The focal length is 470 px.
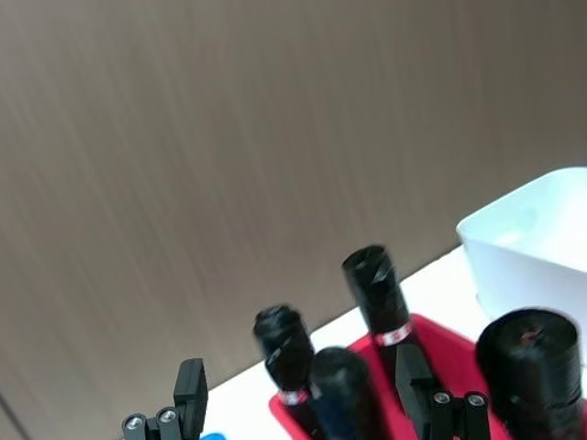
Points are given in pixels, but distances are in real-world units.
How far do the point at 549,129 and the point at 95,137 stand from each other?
2.210 ft

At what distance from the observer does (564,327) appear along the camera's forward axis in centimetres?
26.9

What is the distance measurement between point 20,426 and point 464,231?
1.711ft

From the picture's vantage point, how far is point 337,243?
0.621 metres

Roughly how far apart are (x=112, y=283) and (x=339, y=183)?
11.71 inches

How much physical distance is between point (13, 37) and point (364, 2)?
15.22 inches

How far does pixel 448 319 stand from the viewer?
569mm

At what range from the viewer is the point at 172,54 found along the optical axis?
19.00 inches

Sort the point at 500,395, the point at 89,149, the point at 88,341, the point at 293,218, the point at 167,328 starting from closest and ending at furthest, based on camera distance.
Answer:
1. the point at 500,395
2. the point at 89,149
3. the point at 88,341
4. the point at 167,328
5. the point at 293,218

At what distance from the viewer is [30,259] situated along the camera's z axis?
1.515 ft

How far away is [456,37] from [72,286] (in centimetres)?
57.4

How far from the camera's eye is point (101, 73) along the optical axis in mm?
457

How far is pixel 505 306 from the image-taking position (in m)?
0.505

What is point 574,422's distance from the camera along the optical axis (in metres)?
0.270

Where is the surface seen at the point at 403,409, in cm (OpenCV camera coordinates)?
(10.4, 18.0, 44.8)

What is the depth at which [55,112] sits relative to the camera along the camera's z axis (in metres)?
0.446

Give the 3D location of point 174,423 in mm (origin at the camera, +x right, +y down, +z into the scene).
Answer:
(-39, 67, 153)

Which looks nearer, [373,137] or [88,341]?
[88,341]

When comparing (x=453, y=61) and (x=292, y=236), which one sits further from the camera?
(x=453, y=61)

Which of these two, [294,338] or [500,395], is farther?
[294,338]

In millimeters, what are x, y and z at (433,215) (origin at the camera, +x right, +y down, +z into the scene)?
(203, -6, 684)

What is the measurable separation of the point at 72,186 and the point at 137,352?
0.201 metres

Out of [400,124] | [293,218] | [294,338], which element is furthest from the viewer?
[400,124]
